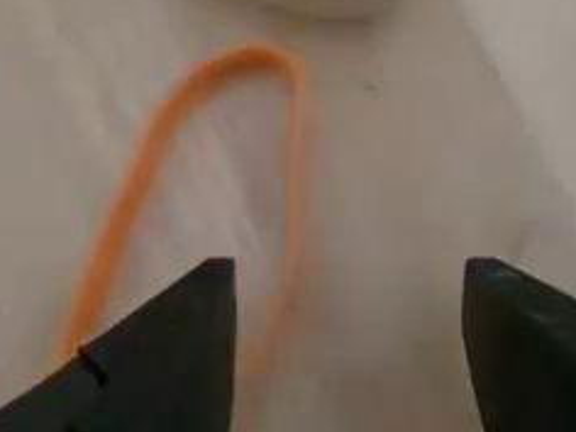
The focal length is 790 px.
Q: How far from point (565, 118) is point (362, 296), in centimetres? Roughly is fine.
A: The real-world distance between point (362, 296) and point (565, 118) is approximately 4cm.
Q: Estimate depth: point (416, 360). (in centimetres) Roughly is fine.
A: Point (416, 360) lies at roughly 12cm from the camera.
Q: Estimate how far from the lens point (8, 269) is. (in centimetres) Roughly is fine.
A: The estimated depth of point (8, 269) from the camera is 13cm.
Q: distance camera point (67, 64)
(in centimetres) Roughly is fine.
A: The estimated depth of point (67, 64) from the camera is 13cm.
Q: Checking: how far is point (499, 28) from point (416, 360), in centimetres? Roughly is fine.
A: Point (499, 28) and point (416, 360) are 6cm apart.
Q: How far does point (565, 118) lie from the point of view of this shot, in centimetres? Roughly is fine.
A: The camera is separated from point (565, 118) by 13cm.
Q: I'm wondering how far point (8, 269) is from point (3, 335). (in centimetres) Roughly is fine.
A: As the crow flies, point (3, 335) to point (8, 269) is 1cm.
